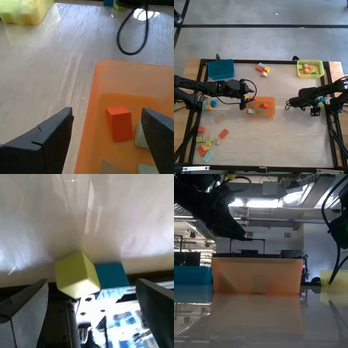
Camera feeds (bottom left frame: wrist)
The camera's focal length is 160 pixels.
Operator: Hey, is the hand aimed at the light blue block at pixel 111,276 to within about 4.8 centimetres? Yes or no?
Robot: yes
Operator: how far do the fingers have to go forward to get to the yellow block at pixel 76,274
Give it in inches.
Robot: The axial distance from the jaws to the yellow block at pixel 76,274 is 1.0 inches.
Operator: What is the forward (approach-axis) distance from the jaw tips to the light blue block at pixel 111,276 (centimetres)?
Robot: Ignoring sideways offset, the light blue block at pixel 111,276 is ahead of the fingertips along the gripper's pointing direction by 4.8 centimetres.
